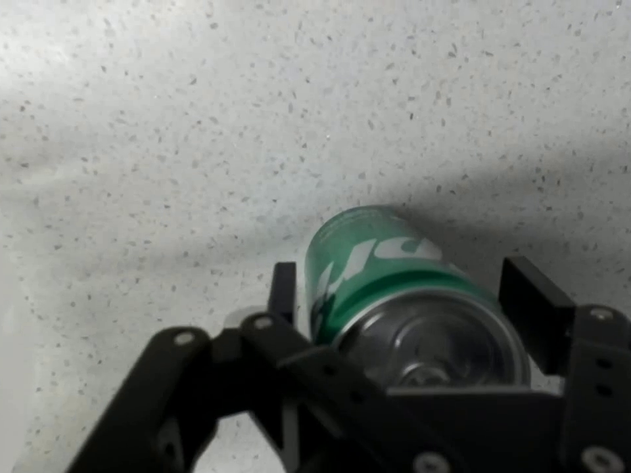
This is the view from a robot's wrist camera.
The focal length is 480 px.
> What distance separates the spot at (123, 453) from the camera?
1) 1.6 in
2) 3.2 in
2) 3.2 in
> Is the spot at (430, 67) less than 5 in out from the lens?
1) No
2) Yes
1) No
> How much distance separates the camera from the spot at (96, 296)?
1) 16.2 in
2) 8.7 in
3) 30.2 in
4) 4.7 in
2) 8.7 in
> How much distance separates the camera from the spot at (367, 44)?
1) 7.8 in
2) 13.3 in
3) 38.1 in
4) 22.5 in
1) 7.8 in
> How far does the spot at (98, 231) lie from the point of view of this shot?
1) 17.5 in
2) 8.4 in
2) 8.4 in
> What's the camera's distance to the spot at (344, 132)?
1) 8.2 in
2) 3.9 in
1) 8.2 in
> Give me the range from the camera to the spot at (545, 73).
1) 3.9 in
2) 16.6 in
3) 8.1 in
3) 8.1 in
